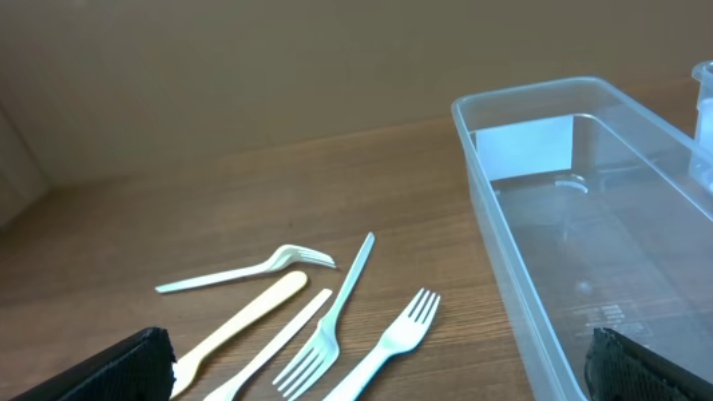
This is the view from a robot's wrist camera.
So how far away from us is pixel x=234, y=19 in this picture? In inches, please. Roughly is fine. It's 21 in away.
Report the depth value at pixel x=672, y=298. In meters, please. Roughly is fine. Around 0.28 m.
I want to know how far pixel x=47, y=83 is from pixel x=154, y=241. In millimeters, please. I get 299 mm.
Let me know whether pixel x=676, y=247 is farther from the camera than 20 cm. Yes
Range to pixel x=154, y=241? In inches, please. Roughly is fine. Roughly 19 in.
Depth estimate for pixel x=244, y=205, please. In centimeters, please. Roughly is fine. 51 cm, roughly.
